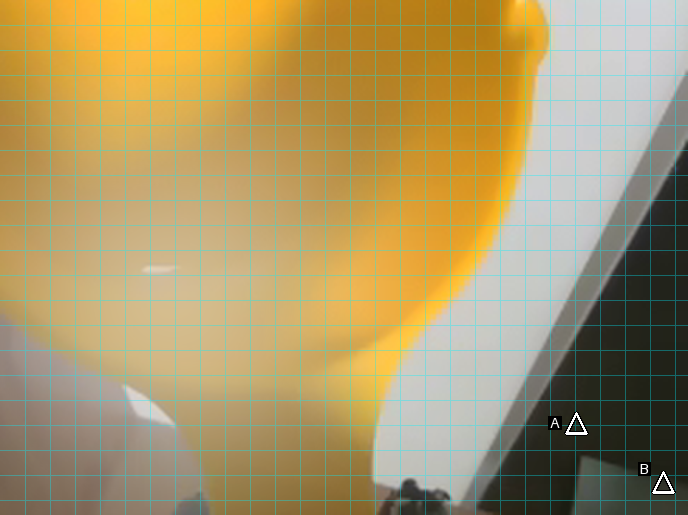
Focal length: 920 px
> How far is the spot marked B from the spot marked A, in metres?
0.152 m
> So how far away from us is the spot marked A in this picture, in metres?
0.875 m
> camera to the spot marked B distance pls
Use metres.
0.952 m
